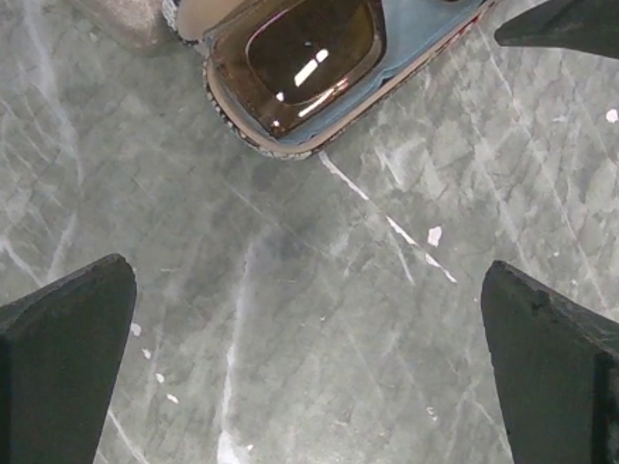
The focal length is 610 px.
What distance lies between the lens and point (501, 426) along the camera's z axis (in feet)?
0.869

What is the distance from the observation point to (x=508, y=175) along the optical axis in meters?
0.274

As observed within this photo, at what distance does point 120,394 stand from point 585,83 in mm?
250

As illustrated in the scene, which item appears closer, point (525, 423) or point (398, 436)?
point (525, 423)

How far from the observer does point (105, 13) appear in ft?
0.707

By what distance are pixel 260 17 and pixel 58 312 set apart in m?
0.148

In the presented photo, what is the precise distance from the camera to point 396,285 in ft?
0.851

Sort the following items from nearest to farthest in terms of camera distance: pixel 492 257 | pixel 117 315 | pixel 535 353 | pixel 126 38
pixel 535 353 → pixel 117 315 → pixel 126 38 → pixel 492 257

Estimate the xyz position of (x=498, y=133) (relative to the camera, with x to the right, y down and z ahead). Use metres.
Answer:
(0.087, -0.045, 0.275)

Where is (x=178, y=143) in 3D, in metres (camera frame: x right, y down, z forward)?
(-0.052, -0.036, 0.244)

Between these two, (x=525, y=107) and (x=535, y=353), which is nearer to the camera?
(x=535, y=353)

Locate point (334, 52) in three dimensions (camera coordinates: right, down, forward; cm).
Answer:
(1.0, -6.8, 22.8)

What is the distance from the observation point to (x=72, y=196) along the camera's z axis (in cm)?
23.5

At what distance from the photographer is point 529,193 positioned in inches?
10.86

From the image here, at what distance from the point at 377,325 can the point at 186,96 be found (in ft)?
0.401

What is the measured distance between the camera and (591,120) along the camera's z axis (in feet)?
0.938

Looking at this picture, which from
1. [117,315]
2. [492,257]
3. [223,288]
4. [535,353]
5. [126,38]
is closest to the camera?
[535,353]

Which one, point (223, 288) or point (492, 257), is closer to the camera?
point (223, 288)

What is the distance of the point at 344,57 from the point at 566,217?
13.2 centimetres

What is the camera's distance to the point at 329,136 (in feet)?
0.789

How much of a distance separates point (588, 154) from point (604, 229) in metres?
0.036

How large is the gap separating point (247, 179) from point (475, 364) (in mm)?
126

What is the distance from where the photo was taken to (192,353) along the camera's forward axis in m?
0.240
